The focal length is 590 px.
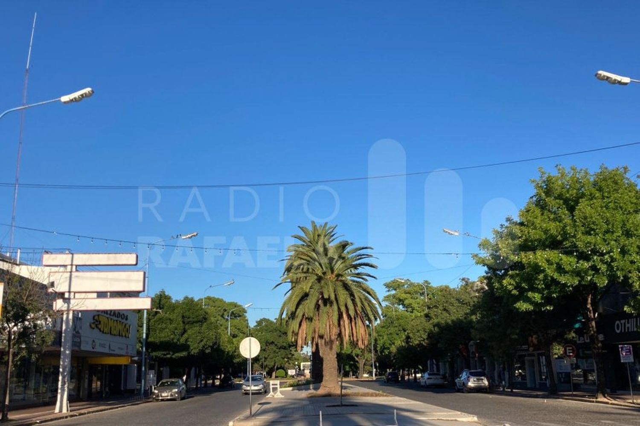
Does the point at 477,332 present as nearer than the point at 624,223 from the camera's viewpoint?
No

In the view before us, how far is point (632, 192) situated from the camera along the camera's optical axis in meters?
27.7

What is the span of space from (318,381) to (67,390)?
31.7m

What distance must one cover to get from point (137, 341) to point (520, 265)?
34.3 m

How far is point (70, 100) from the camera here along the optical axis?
717 inches

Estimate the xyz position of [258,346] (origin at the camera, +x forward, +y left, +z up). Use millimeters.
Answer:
(24531, 2564, -5602)

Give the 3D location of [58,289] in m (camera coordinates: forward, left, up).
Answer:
(31.88, 14.24, -4.14)

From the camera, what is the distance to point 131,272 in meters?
32.8

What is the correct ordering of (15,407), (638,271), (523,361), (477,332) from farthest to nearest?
(523,361) > (477,332) > (15,407) > (638,271)

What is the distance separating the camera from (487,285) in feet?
124

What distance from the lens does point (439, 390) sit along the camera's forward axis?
1982 inches

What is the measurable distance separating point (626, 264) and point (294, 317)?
19519 millimetres

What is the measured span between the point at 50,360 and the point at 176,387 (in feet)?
30.6

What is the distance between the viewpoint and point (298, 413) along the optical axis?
25.0 meters

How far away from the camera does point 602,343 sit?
3791 cm

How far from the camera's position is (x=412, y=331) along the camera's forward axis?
59.3 metres

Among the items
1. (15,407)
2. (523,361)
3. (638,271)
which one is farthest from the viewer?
(523,361)

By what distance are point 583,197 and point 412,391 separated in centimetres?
2688

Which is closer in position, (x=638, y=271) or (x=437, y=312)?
(x=638, y=271)

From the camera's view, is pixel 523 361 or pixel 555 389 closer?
pixel 555 389

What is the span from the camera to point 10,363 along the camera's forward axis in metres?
23.5

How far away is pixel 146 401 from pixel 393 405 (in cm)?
2070

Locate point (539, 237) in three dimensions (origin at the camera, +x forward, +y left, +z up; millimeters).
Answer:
(28828, -10783, -1186)
